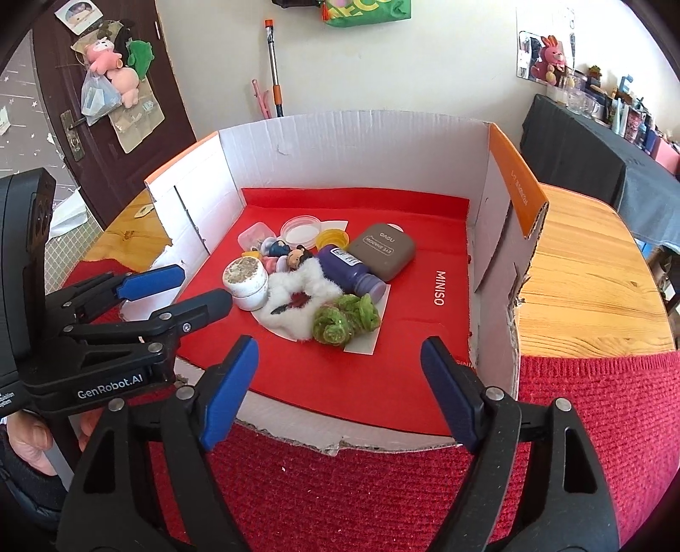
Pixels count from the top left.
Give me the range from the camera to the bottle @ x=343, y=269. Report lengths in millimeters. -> About 192 millimeters.
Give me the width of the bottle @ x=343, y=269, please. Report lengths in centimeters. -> About 2.5 centimeters.
